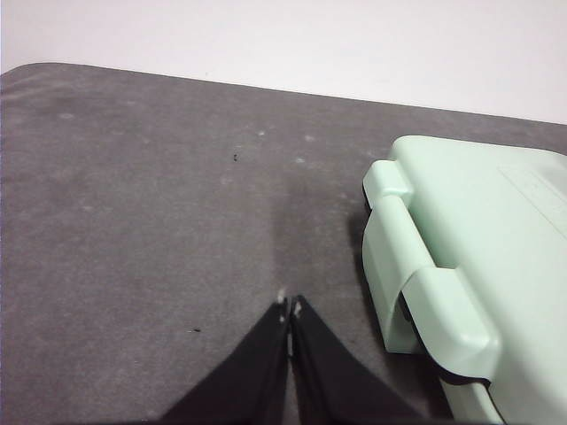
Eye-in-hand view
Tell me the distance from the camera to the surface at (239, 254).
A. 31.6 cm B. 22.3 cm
A. 31.6 cm
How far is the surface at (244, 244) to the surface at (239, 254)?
1.3 cm
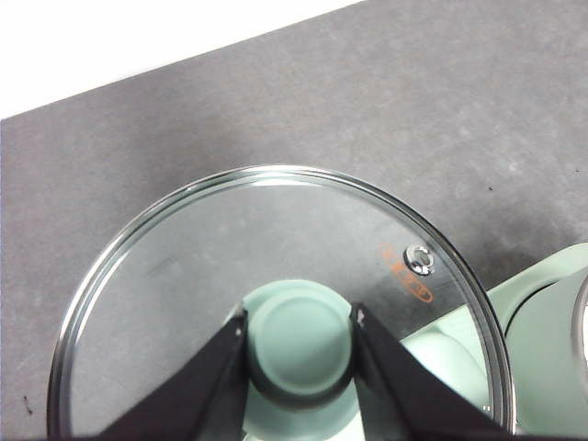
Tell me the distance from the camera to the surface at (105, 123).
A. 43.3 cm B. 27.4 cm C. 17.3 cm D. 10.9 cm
A. 43.3 cm
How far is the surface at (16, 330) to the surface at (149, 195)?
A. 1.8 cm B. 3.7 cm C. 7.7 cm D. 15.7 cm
D. 15.7 cm
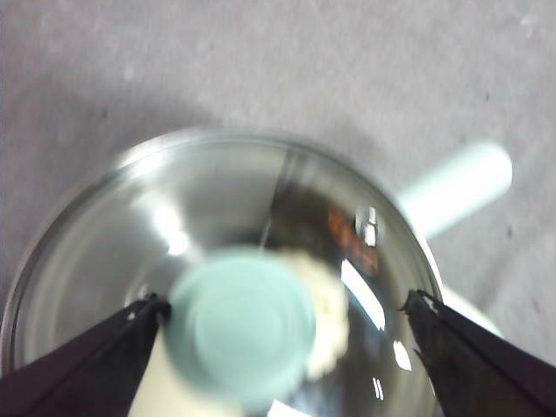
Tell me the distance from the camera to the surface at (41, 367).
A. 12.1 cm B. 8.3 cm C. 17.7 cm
B. 8.3 cm
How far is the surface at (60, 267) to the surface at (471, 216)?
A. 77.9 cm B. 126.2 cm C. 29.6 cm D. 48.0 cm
C. 29.6 cm
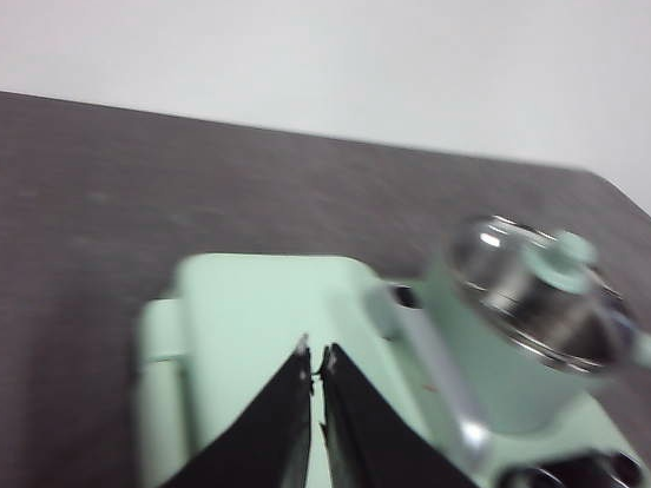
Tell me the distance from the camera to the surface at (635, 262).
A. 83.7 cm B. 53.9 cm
A. 83.7 cm
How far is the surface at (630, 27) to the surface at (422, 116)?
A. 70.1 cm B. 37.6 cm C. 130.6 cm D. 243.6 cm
B. 37.6 cm
